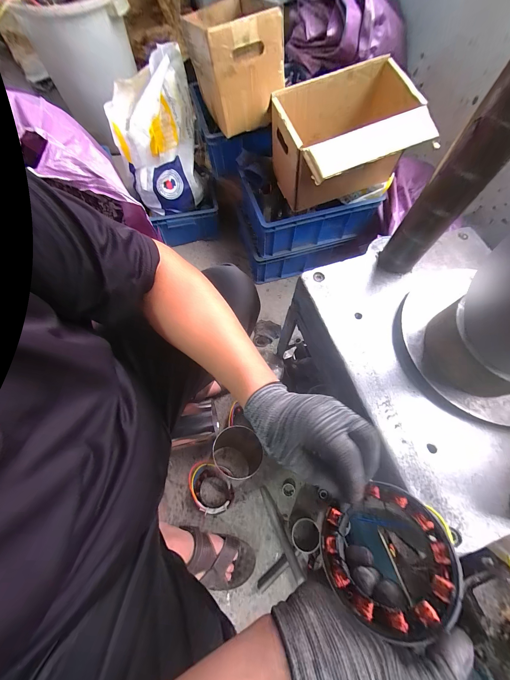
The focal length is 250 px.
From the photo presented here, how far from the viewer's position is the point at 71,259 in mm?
243

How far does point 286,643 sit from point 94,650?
0.763 ft

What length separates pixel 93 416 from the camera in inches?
10.67

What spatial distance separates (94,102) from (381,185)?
1229 mm

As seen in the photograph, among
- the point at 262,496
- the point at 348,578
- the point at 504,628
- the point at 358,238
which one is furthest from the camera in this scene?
the point at 358,238

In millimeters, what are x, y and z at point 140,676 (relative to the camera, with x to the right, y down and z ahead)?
(-119, 350, 265)

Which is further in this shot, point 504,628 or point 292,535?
point 292,535

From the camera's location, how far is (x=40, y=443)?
0.226 metres

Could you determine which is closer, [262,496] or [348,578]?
[348,578]

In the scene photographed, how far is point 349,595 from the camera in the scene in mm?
234

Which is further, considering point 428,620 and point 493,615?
point 493,615

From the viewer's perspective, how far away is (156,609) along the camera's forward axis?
315mm

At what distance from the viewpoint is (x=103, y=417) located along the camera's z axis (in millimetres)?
281

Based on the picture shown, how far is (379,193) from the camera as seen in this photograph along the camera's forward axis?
77.0cm

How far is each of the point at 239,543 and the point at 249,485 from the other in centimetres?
13.5

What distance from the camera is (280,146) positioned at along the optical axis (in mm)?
681

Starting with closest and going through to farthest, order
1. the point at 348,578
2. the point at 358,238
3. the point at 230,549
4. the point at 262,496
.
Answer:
the point at 348,578
the point at 230,549
the point at 262,496
the point at 358,238

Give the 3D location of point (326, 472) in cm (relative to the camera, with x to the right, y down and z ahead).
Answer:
(6.7, 12.5, 23.9)

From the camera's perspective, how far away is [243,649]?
21.4 centimetres

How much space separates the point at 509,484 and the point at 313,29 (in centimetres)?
125.3

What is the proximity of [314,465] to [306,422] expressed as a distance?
4.4cm

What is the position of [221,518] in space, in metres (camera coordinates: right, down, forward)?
(-0.093, 0.496, 0.709)

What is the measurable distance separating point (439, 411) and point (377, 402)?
0.092 m
